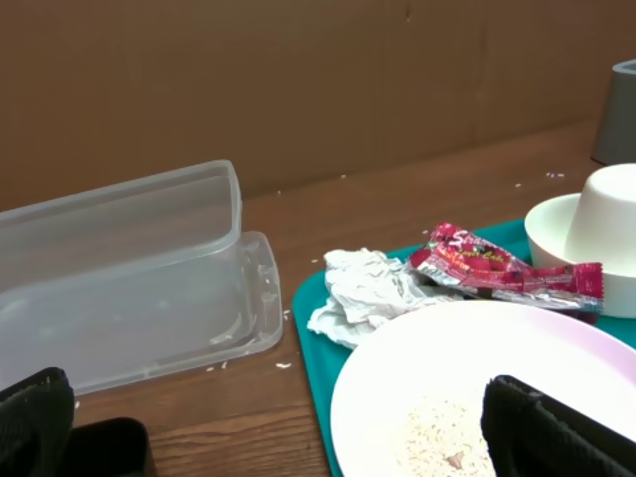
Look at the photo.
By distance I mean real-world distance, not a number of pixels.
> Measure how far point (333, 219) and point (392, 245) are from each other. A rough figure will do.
Around 10 cm.
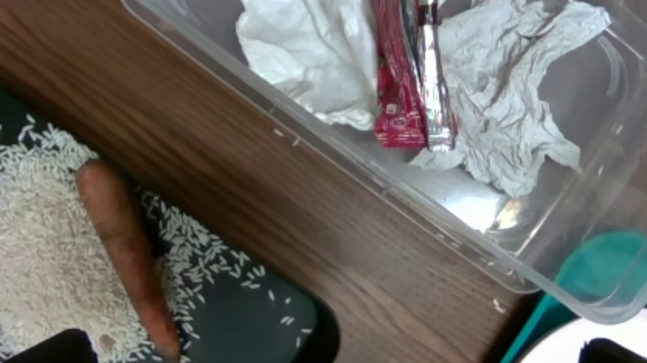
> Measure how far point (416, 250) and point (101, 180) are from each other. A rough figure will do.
Around 19 cm.
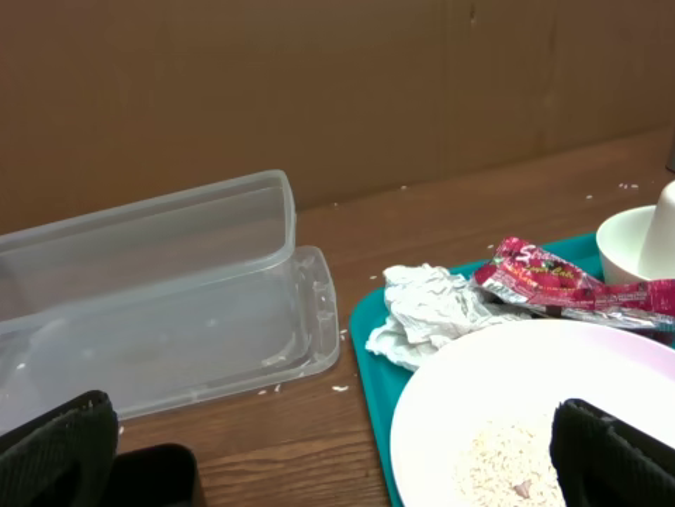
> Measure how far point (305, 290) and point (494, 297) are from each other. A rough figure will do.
Around 18 cm.
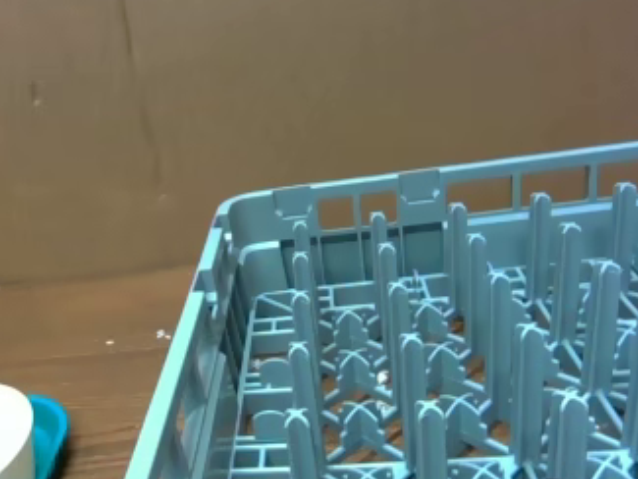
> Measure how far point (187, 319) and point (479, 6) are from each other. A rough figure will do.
Around 38 cm.
